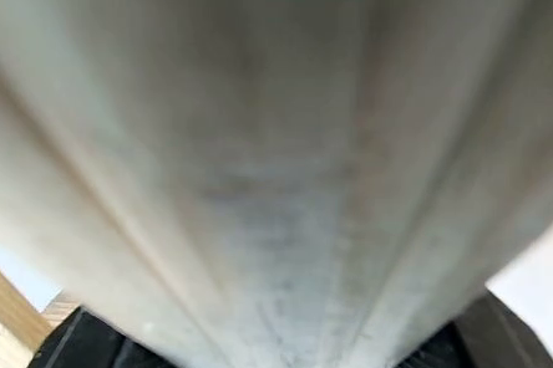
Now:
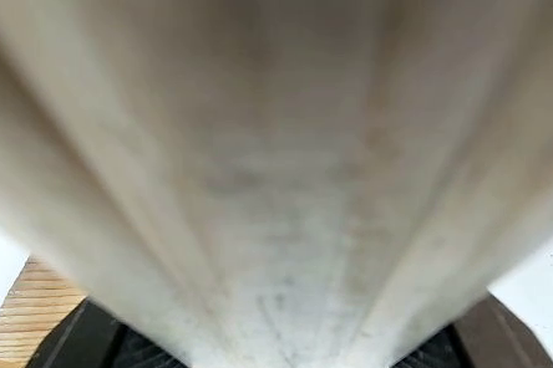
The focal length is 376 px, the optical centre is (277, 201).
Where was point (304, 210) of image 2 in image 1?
moved
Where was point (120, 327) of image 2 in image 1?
on the gripper
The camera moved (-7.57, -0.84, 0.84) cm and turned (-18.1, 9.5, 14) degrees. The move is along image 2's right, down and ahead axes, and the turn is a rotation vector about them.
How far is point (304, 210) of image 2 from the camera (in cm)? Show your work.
Match in image 1: it moved, so can't triangulate
Depth ≈ 4.8 cm
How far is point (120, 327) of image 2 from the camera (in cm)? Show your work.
Match in image 1: it moves with the camera, so can't triangulate
Depth ≈ 6.1 cm
